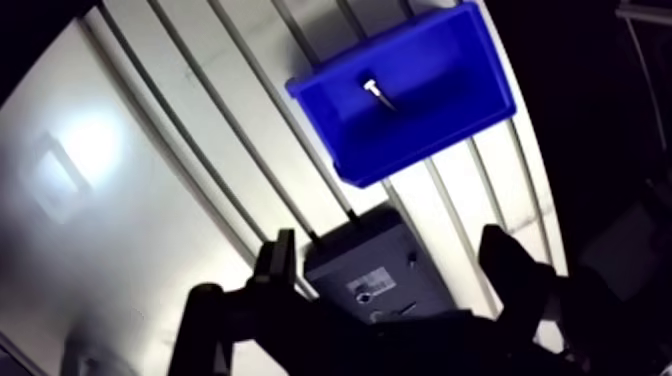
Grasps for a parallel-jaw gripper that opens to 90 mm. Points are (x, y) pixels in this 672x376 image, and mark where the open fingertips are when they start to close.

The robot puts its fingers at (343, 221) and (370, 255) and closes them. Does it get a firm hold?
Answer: Yes

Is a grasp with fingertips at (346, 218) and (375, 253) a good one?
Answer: Yes

